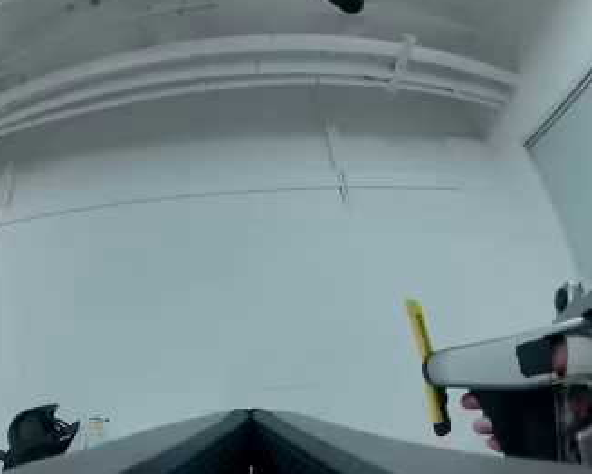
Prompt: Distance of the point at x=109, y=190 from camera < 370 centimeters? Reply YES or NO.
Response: YES.

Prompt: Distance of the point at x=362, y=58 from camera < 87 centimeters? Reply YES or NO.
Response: NO.

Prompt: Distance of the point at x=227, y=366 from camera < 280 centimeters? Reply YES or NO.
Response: YES.

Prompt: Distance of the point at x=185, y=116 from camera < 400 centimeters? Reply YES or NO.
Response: YES.

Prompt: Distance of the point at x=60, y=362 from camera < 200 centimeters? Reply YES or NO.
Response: YES.

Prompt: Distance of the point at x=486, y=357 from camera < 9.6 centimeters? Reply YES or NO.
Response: NO.

